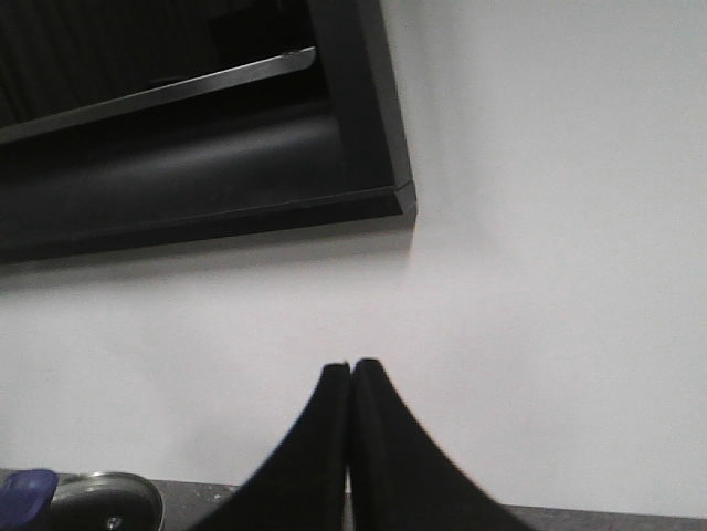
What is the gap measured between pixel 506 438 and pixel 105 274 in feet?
1.484

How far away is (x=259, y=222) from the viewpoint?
45.7cm

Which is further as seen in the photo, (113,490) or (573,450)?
(573,450)

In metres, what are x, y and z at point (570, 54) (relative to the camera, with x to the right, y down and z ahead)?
(0.163, -0.146, 0.405)

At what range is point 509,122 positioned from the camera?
43.2 cm

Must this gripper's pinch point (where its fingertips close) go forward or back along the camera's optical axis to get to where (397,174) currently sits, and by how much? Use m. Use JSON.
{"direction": "forward", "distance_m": 0.290}

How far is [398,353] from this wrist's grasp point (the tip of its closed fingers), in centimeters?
41.5

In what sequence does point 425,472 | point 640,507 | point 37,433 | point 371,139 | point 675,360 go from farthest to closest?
point 37,433, point 640,507, point 675,360, point 371,139, point 425,472

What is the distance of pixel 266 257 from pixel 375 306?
4.68 inches

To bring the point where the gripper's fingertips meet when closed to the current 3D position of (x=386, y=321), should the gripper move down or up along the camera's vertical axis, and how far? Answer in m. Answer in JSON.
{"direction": "down", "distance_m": 0.034}

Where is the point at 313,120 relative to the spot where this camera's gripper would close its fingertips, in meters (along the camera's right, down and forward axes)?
(-0.034, -0.142, 0.334)

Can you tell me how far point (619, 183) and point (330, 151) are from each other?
0.740 ft

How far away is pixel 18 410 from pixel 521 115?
27.44 inches

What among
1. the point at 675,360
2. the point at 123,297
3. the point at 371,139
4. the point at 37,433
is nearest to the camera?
the point at 371,139

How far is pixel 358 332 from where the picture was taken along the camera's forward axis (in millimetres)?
532

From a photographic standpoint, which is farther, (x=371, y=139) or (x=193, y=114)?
(x=193, y=114)

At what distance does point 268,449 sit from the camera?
23.84 inches

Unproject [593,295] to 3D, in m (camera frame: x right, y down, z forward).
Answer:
(0.202, 0.036, 0.453)

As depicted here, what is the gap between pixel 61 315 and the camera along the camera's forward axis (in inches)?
25.14

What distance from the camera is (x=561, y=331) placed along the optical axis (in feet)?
1.540

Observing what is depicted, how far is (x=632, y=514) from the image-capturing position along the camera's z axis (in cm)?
49.4

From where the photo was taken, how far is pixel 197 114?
488 millimetres

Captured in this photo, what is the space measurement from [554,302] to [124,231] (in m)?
0.384

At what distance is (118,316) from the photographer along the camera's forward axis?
0.615 metres

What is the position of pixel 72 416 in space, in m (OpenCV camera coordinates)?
(-0.343, 0.202, 0.678)

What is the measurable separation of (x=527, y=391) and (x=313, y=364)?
0.684 feet

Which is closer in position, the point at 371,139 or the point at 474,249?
the point at 371,139
